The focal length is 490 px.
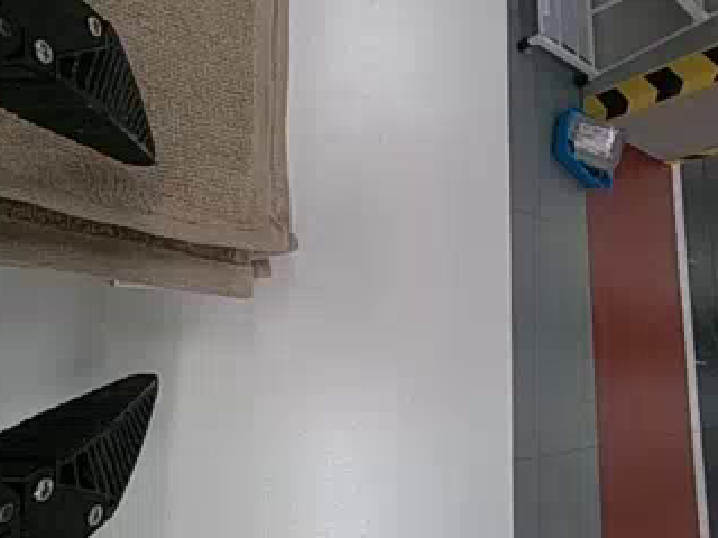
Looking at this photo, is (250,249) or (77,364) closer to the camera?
(77,364)

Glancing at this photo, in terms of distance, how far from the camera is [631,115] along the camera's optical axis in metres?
2.015

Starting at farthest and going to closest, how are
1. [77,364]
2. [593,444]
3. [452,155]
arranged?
[593,444] > [452,155] > [77,364]

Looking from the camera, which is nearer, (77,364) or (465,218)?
(77,364)

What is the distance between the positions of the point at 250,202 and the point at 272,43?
3.30 inches

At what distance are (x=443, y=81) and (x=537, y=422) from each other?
156.3cm

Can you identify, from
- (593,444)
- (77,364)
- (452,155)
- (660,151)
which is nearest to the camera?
(77,364)

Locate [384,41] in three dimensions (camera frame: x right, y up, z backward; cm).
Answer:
(1.6, 14.2, -30.2)

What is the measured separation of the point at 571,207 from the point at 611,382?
0.717 metres

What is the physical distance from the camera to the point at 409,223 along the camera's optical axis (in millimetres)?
296

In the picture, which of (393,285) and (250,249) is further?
(393,285)

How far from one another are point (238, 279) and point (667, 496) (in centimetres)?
258.7

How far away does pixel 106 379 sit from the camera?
0.614 ft

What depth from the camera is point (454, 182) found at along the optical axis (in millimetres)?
324

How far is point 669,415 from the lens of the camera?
2.254 meters

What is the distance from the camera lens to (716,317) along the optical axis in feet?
8.934

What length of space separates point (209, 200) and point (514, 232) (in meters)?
1.613

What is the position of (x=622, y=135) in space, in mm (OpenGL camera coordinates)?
(1019, 518, -1911)

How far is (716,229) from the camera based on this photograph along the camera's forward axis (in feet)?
9.419

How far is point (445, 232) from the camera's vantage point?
12.29 inches

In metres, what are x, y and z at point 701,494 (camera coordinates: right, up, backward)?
(1.617, -1.068, -2.352)

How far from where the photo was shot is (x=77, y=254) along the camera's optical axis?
17.2 cm

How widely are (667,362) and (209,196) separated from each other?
2.607 metres
